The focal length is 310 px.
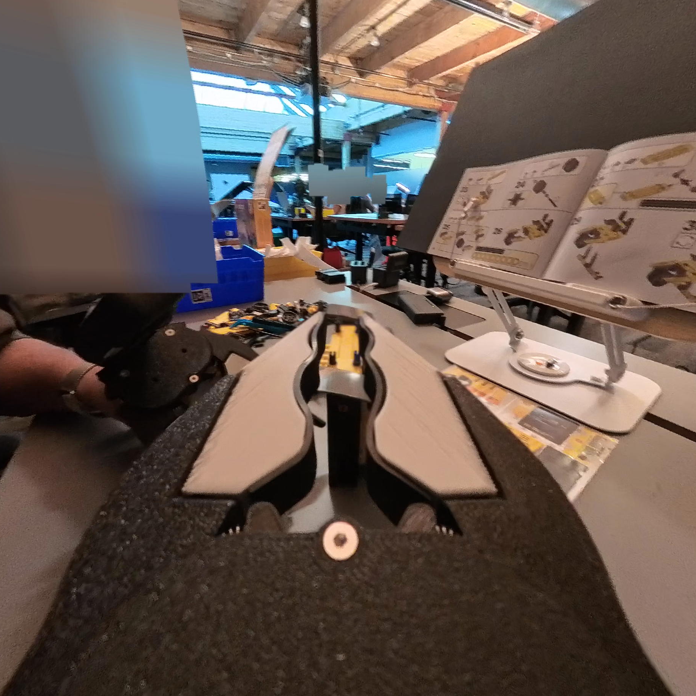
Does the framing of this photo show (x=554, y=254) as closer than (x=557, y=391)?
Yes

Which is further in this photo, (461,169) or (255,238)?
(255,238)

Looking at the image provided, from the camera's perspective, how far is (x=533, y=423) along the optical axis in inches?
12.94

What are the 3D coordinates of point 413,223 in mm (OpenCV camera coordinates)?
(110, -211, 515)

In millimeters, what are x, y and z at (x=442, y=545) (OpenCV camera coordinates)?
(16, 33, 52)

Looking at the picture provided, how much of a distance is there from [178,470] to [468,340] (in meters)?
0.518

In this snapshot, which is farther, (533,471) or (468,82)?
(468,82)

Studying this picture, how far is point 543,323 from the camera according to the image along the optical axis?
1987mm

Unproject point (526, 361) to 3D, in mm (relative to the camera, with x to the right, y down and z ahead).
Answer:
(249, 18, 427)

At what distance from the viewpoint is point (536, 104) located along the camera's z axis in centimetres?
36.1

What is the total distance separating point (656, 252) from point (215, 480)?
1.119 feet

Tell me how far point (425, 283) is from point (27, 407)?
8.881 feet

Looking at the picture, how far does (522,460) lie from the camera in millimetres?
70

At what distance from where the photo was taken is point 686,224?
0.231 m

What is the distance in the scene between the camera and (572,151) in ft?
1.016

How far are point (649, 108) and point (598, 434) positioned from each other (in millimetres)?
300

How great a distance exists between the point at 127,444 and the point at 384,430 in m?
0.330

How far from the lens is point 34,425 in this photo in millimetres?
331

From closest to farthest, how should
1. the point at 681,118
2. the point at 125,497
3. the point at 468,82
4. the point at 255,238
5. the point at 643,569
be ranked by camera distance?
1. the point at 125,497
2. the point at 643,569
3. the point at 681,118
4. the point at 468,82
5. the point at 255,238

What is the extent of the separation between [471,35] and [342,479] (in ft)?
23.667

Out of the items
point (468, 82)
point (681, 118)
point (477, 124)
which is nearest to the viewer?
point (681, 118)

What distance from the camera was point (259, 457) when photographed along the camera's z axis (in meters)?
0.070

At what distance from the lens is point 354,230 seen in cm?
306.1
